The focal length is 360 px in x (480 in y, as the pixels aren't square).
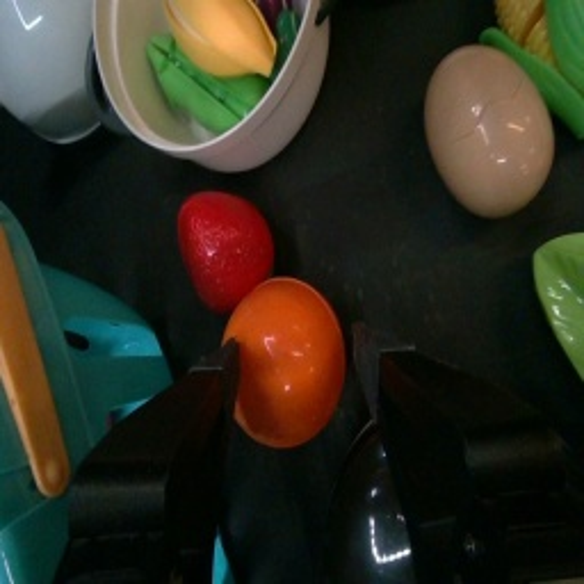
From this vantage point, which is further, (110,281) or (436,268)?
(110,281)

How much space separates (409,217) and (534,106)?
0.220 ft

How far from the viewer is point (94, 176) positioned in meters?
0.256

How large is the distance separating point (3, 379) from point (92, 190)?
0.595 ft

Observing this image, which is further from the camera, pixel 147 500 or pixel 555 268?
pixel 555 268

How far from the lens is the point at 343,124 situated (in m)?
0.205

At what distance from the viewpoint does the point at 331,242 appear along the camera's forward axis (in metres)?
0.206

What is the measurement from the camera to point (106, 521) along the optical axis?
0.068m

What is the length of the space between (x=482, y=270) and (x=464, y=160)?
5.2 cm

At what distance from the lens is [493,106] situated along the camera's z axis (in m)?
0.145

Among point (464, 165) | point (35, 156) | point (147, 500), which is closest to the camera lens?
point (147, 500)

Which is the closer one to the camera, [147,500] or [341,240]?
[147,500]

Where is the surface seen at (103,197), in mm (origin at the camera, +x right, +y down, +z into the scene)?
(-135, -52, 253)

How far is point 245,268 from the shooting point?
0.602 ft

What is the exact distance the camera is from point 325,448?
20.8 centimetres

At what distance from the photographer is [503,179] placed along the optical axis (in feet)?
0.481

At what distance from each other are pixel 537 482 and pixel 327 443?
0.469ft

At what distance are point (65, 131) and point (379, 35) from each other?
0.211 meters

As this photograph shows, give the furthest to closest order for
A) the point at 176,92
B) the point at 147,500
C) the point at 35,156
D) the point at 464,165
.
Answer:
the point at 35,156, the point at 176,92, the point at 464,165, the point at 147,500

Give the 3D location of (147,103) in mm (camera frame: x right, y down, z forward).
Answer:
(-81, -79, 197)

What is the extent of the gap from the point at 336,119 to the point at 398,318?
92 millimetres

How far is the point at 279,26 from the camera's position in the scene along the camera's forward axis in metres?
0.181

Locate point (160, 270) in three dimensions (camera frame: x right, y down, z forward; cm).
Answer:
(-8.9, -1.2, 24.0)
